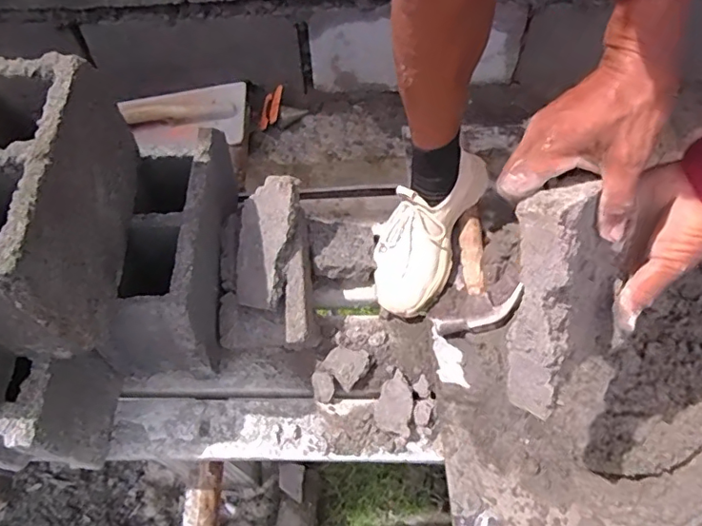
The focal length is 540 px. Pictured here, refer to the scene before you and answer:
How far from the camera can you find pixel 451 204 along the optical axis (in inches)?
31.06

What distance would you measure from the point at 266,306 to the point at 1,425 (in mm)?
317

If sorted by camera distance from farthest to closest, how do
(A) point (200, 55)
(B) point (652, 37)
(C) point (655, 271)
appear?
(A) point (200, 55) → (C) point (655, 271) → (B) point (652, 37)

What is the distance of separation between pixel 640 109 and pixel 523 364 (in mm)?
206

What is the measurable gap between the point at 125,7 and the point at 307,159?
1.450ft

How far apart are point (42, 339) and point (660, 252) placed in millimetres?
575

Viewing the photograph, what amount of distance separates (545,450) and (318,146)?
0.709 meters

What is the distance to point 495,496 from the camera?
69.0 cm

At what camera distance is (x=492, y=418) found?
0.733 m

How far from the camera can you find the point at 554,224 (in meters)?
0.363

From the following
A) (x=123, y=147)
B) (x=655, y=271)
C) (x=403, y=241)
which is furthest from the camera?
(x=403, y=241)

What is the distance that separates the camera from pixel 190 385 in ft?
2.602

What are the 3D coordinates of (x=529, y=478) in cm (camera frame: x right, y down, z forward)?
(22.1, 26.7, 69.1)

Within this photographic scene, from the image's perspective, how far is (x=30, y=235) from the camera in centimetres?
44.9

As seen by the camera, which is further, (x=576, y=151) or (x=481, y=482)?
(x=481, y=482)

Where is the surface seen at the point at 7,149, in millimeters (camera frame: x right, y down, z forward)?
(-314, -104, 485)

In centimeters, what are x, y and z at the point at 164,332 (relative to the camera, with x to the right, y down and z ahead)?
(-22.0, 8.1, 63.9)

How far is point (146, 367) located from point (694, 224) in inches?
26.41

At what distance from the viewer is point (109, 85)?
1062 mm

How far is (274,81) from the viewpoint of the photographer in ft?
3.656

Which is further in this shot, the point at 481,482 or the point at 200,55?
the point at 200,55

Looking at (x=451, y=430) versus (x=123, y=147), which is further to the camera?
(x=451, y=430)

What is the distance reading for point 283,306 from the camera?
74.1 centimetres
